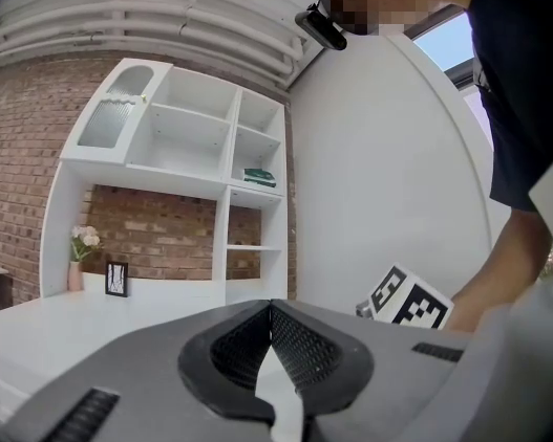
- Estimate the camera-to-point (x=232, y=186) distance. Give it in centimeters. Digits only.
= 64
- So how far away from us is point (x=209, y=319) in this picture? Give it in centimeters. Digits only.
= 8
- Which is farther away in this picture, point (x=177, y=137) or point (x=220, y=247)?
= point (x=177, y=137)
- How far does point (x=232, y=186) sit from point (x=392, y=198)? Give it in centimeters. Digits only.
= 72
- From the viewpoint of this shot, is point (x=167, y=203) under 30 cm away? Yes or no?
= No.
